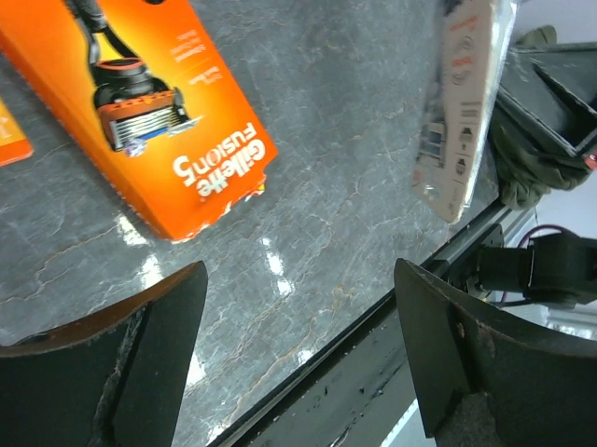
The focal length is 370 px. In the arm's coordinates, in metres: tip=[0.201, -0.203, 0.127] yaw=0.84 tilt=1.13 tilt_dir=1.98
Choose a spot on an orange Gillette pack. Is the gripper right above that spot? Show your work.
Orange Gillette pack: pixel (131, 74)
Where the gripper would land: (182, 265)
Error right in the picture ≈ -0.043 m
Error up in the picture ≈ 0.105 m
Picture right, in the arm's axes = (cos(yaw), sin(yaw)) = (cos(0.84), sin(0.84)) = (0.667, 0.745)
Picture up, in the arm's axes = (-sin(yaw), cos(yaw)) = (-0.745, 0.667)
Move = error right × picture right + error up × picture up = -0.043 × (0.667, 0.745) + 0.105 × (-0.745, 0.667) = (-0.107, 0.038) m
New position = tip + move = (0.201, -0.203) + (-0.107, 0.038) = (0.094, -0.165) m
Length of the move = √((-0.107)² + 0.038²) = 0.114 m
Lined up (within 0.02 m)? 0.114 ≥ 0.02, so no
